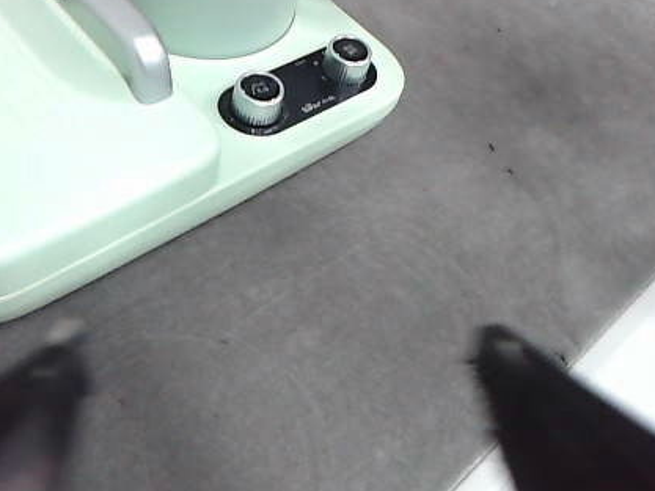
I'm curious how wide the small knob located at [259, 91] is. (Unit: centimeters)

Approximately 3.3 centimetres.

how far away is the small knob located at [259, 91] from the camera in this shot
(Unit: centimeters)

Approximately 46.8 centimetres.

